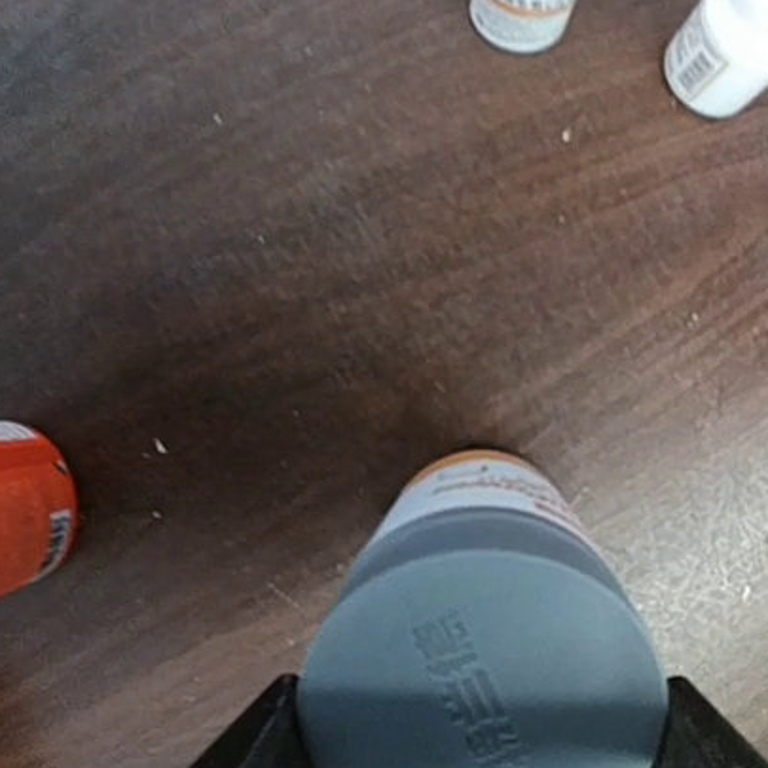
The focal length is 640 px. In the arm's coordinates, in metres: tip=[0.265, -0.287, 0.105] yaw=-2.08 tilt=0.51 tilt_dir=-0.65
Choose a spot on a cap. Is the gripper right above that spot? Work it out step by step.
Cap: pixel (488, 664)
Spot straight below the gripper: (483, 712)
Offset right in the picture ~ -0.002 m
Offset up in the picture ~ 0.015 m
Picture right, in the arm's axes = (cos(yaw), sin(yaw)) = (cos(-2.08), sin(-2.08)) = (-0.487, -0.873)
Picture up, in the arm's axes = (-sin(yaw), cos(yaw)) = (0.873, -0.487)
Move = offset right * picture right + offset up * picture up = -0.002 * (-0.487, -0.873) + 0.015 * (0.873, -0.487) = (0.014, -0.006) m
New position = tip + move = (0.265, -0.287) + (0.014, -0.006) = (0.279, -0.293) m
Distance to move = sqrt(0.014**2 + (-0.006)**2) = 0.015 m
Lined up (within 0.02 m)? 0.015 < 0.02, so yes
